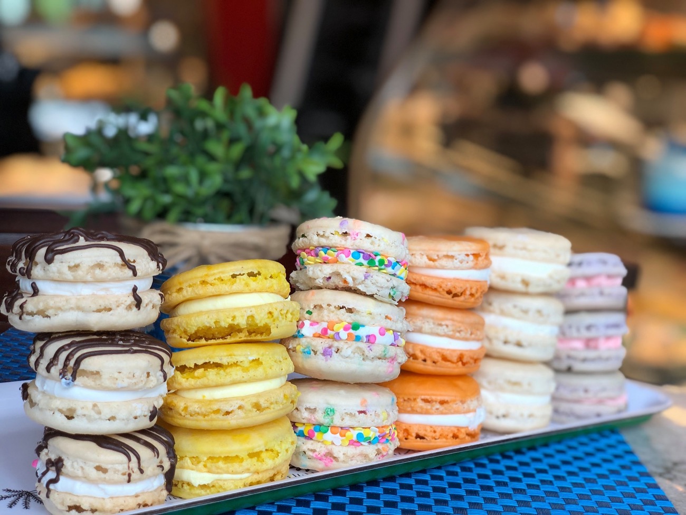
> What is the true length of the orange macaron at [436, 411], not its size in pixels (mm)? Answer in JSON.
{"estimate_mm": 43}
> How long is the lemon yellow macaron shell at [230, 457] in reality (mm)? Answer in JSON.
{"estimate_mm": 43}
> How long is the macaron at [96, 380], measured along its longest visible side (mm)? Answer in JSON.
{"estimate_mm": 49}
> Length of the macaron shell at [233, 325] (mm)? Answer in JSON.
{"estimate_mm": 47}
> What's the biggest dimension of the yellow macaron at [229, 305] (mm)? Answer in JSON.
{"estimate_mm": 48}
